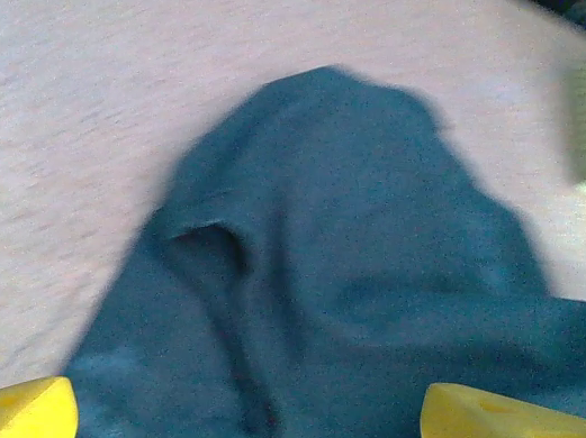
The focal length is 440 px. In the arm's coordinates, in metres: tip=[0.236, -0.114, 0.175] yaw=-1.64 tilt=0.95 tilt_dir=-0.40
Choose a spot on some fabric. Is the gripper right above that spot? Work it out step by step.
Fabric: pixel (323, 270)
Where the gripper would land: (129, 419)
Offset right in the picture ~ 0.099 m
Offset up in the picture ~ 0.082 m
Picture right, in the arm's axes = (cos(yaw), sin(yaw)) = (cos(-1.64), sin(-1.64)) = (-0.069, -0.998)
Picture up, in the arm's axes = (-sin(yaw), cos(yaw)) = (0.998, -0.069)
Move = offset right * picture right + offset up * picture up = 0.099 * (-0.069, -0.998) + 0.082 * (0.998, -0.069) = (0.075, -0.104) m
New position = tip + move = (0.236, -0.114) + (0.075, -0.104) = (0.311, -0.218) m
Length of the move = sqrt(0.075**2 + (-0.104)**2) = 0.128 m
Lined up (within 0.02 m)? 0.128 >= 0.02, so no
